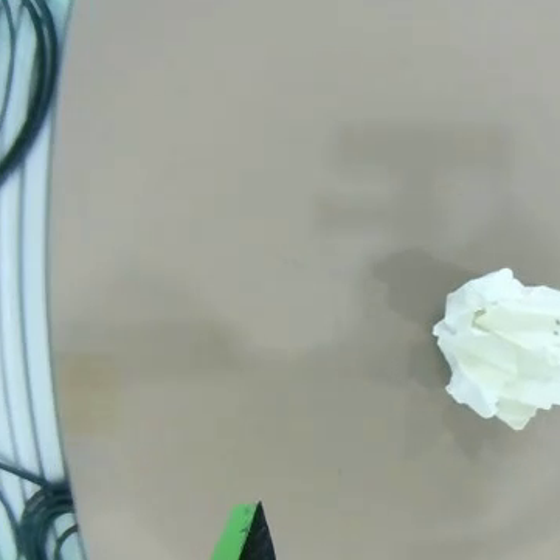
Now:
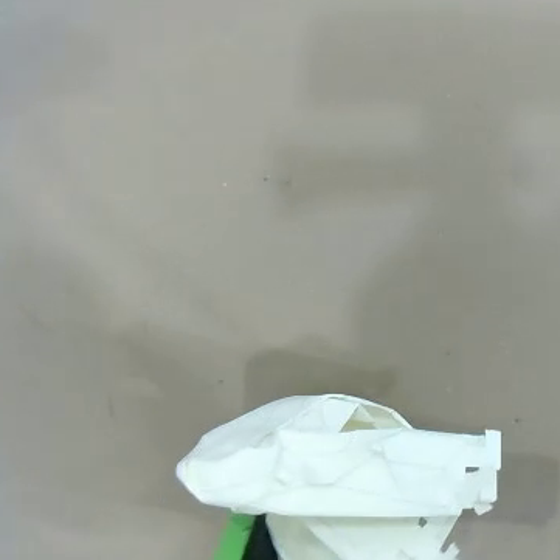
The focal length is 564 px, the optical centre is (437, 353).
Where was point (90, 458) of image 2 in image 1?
[314, 358]
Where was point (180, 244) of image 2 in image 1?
[399, 220]
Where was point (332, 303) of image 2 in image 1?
[483, 252]
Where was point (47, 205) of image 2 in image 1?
[307, 194]
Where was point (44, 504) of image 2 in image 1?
[261, 401]
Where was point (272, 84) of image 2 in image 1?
[452, 139]
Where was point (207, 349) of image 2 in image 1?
[410, 279]
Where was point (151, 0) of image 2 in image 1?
[380, 86]
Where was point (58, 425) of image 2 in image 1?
[292, 336]
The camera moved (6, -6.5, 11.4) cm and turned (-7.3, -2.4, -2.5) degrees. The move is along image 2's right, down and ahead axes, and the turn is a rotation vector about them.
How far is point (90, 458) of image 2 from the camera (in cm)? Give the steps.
Same point in image 1: (314, 358)
Lens distortion: too large to triangulate
Estimated depth ≈ 14.7 cm
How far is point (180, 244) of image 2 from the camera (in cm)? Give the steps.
Same point in image 1: (399, 220)
Lens distortion: too large to triangulate
Estimated depth ≈ 12.7 cm
